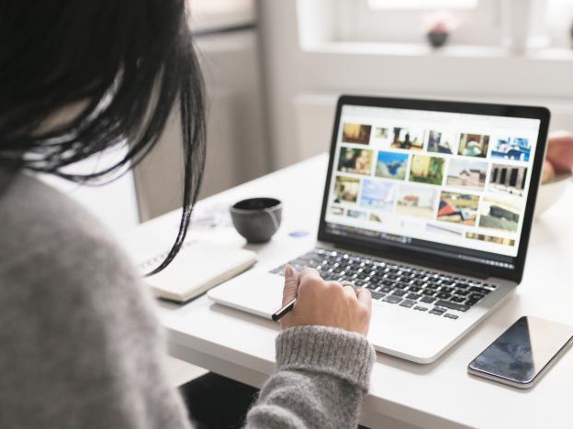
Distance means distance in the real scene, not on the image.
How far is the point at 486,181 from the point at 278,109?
6.01 ft

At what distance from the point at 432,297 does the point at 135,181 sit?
5.02 feet

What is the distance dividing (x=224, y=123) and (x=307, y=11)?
510mm

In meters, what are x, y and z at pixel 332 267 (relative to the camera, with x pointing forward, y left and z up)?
(1.10, -0.07, -0.08)

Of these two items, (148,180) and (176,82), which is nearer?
(176,82)

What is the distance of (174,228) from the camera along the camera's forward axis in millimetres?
1344

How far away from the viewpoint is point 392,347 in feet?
2.76

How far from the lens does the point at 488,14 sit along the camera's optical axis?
2.48m

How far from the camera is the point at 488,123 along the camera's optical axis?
1059 mm

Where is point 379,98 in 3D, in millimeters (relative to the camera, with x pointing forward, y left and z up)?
(1158, -149, 185)

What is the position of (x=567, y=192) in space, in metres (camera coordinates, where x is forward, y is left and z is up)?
(1.42, -0.56, 0.04)

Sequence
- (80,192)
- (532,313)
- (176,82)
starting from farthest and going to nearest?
(80,192)
(532,313)
(176,82)

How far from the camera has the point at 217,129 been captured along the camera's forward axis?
2.57 m

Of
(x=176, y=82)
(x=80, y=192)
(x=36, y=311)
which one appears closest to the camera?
(x=36, y=311)

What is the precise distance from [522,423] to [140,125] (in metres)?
0.46

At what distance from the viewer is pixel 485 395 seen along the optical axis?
0.76 meters

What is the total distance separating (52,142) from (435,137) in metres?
0.67

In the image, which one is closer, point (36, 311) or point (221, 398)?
point (36, 311)

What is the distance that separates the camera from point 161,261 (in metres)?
1.16

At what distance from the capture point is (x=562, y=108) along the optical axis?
216 centimetres

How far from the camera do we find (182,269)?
1109mm

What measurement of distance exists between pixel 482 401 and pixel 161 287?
1.61ft

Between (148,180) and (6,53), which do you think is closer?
(6,53)
